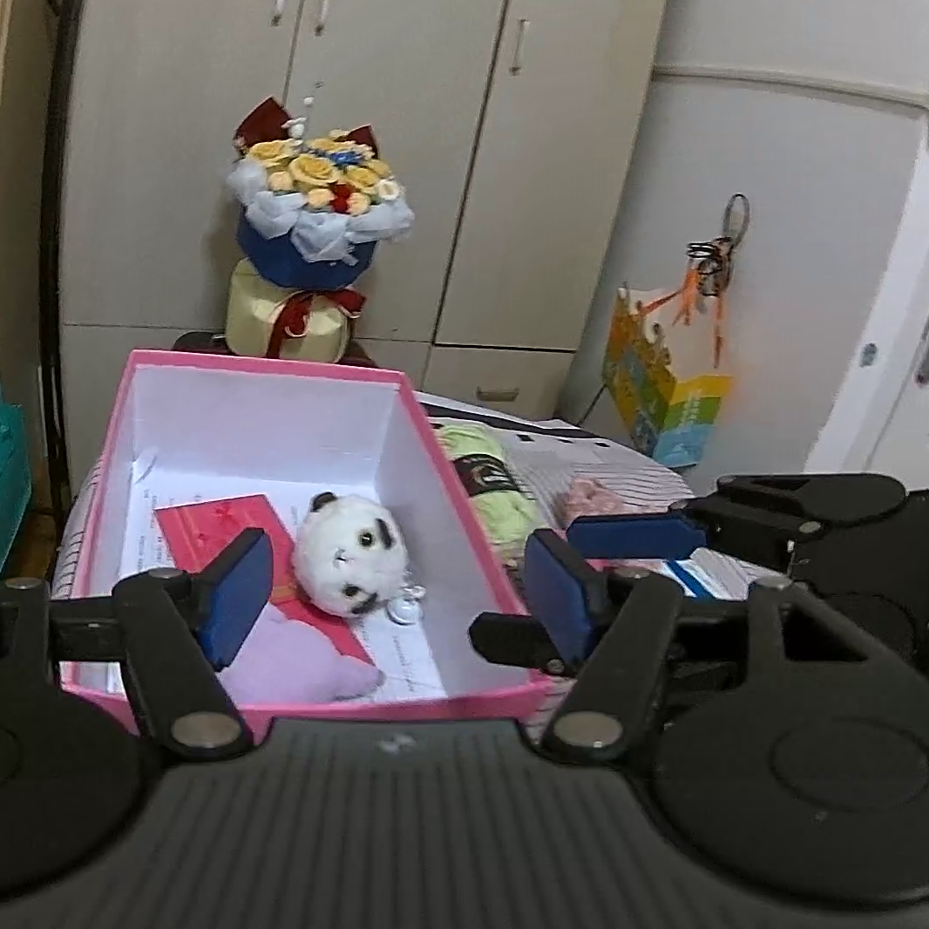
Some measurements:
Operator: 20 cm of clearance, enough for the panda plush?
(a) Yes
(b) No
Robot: a
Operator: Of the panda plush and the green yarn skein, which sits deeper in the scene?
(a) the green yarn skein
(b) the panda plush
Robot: a
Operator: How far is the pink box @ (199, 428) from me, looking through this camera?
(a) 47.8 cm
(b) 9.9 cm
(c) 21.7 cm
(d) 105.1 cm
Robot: a
